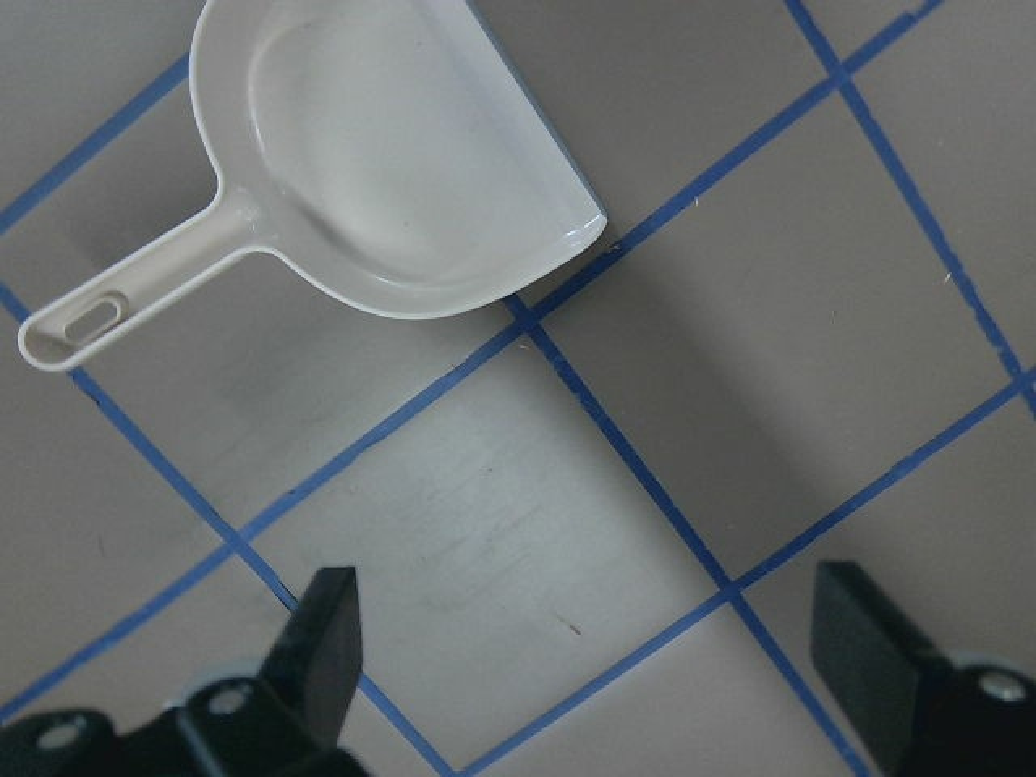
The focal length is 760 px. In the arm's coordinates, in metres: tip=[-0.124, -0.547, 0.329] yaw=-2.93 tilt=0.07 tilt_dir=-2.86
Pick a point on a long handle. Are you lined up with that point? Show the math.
Long handle: at (117, 300)
Spot straight below the gripper: (525, 346)
Gap right in the image ≈ -0.210 m
Gap up in the image ≈ 0.042 m
Image right, in the arm's axes = (cos(yaw), sin(yaw)) = (cos(-2.93), sin(-2.93)) = (-0.978, -0.210)
Image up, in the arm's axes = (-sin(yaw), cos(yaw)) = (0.210, -0.978)
Move = gap right * image right + gap up * image up = -0.210 * (-0.978, -0.210) + 0.042 * (0.210, -0.978) = (0.214, 0.003) m
Target = tip + move = (-0.124, -0.547) + (0.214, 0.003) = (0.090, -0.544) m
Length of the move = sqrt(0.214^2 + 0.003^2) = 0.214 m
Lined up (within 0.02 m)? 0.214 >= 0.02, so no
